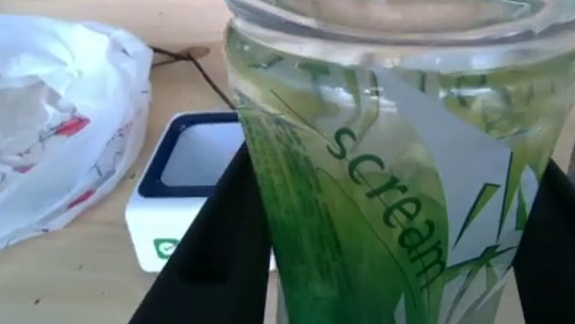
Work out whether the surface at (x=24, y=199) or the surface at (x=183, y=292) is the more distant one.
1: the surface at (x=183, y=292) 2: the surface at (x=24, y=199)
2: the surface at (x=24, y=199)
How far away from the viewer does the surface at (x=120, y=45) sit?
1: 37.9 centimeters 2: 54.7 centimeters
2: 54.7 centimeters
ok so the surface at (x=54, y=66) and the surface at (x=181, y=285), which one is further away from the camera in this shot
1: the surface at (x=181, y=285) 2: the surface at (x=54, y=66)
2: the surface at (x=54, y=66)
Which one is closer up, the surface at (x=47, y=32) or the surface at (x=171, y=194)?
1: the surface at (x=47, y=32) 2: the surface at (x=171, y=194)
2: the surface at (x=171, y=194)
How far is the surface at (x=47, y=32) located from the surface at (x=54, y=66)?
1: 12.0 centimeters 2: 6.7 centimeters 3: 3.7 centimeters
3: 3.7 centimeters
